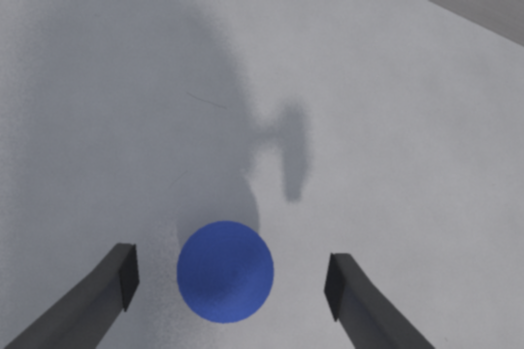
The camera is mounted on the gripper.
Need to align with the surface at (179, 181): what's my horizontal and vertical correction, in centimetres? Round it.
Left: 3 cm, up: 1 cm

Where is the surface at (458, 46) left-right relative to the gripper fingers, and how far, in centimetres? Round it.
Right: 17 cm

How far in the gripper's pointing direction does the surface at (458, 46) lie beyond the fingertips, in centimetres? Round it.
About 15 cm

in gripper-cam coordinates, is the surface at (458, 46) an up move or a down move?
Up

